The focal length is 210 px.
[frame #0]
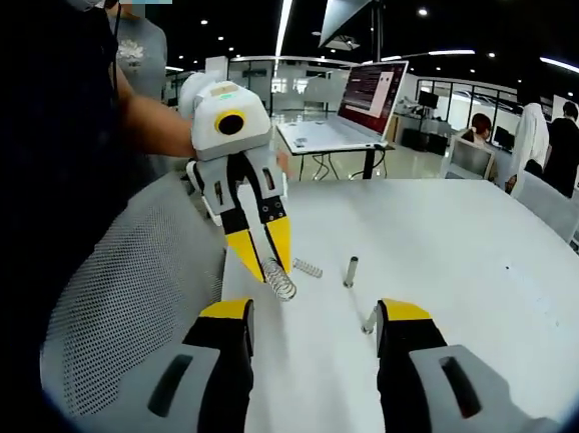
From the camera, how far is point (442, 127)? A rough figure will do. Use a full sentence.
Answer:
Point (442, 127) has a depth from the camera of 4151 mm.
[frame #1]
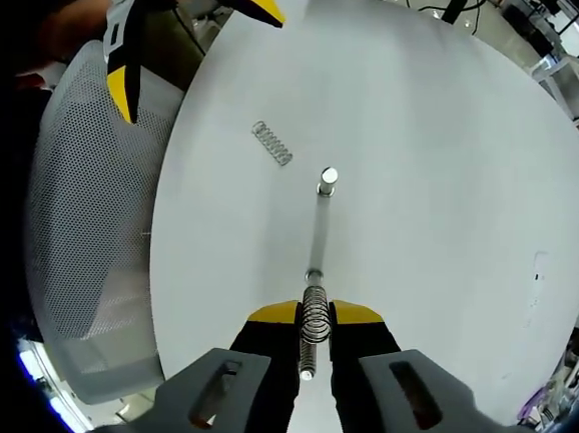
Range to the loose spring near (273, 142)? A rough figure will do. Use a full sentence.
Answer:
The distance from the camera to the loose spring near (273, 142) is 208 mm.
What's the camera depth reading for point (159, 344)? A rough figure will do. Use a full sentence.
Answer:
The distance between the lens and point (159, 344) is 209 mm.
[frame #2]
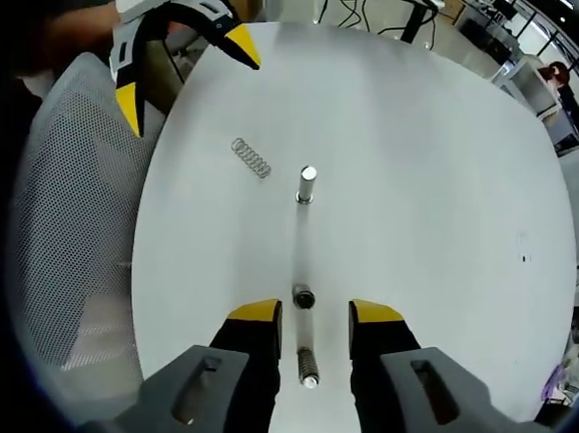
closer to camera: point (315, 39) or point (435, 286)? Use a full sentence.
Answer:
Comparing how far point (315, 39) and point (435, 286) are from the camera, the nearer is point (435, 286).
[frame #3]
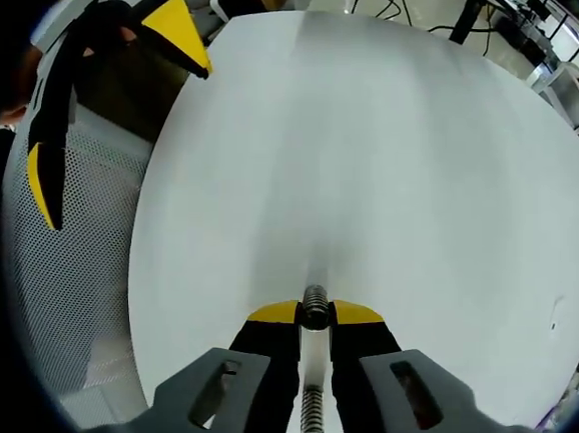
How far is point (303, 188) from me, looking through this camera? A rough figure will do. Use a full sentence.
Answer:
The camera is separated from point (303, 188) by 164 mm.
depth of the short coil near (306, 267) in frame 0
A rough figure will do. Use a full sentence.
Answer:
The z-distance from the camera to the short coil near (306, 267) in frame 0 is 348 mm.
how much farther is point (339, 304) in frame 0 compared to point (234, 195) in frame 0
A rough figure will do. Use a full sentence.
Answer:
The difference in camera distance, point (339, 304) in frame 0 minus point (234, 195) in frame 0, is 86 mm.
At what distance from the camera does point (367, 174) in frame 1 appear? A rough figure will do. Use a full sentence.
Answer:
The camera sees point (367, 174) in frame 1 at a depth of 196 mm.
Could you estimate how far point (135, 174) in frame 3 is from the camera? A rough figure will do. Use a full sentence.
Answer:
In camera coordinates, point (135, 174) in frame 3 has a depth of 185 mm.
